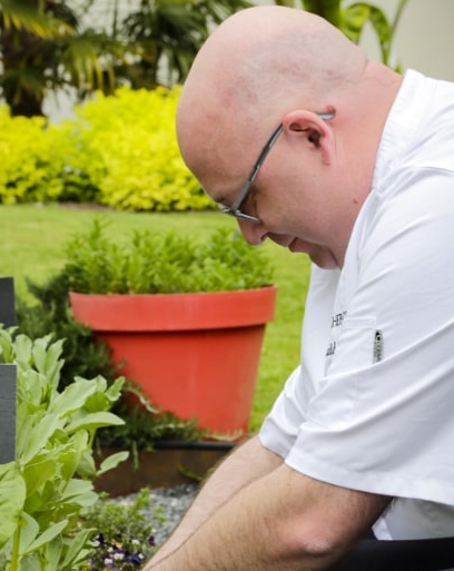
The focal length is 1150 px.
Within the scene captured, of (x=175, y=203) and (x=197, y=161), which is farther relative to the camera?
(x=175, y=203)

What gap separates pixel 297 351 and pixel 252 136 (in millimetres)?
3732

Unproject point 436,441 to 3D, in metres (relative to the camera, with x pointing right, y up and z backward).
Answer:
(0.25, -0.18, -1.36)

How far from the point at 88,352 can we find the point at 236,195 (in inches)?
78.7

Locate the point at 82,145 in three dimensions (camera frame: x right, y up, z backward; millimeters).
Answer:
(-865, 841, -6918)

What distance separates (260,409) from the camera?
4.58m

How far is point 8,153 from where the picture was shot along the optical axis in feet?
21.8

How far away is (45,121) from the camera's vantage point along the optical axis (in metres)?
7.42

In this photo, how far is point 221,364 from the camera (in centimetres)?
380

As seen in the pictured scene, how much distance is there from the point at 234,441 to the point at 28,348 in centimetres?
179

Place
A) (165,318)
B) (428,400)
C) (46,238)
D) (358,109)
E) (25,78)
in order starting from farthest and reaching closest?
(25,78) → (46,238) → (165,318) → (358,109) → (428,400)

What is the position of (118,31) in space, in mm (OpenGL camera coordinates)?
(-788, 1841, -8401)

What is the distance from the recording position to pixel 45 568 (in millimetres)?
1713

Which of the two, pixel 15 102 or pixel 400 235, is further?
pixel 15 102

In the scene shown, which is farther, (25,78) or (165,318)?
(25,78)

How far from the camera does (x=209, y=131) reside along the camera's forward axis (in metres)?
1.62

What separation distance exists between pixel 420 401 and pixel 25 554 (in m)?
0.62

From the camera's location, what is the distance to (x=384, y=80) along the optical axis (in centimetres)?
162

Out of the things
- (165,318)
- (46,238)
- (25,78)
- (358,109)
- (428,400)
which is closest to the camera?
(428,400)

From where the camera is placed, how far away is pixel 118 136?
21.5 ft

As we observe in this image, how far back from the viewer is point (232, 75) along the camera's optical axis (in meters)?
1.60

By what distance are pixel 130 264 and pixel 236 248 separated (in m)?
0.49

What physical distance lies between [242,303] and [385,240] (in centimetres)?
237
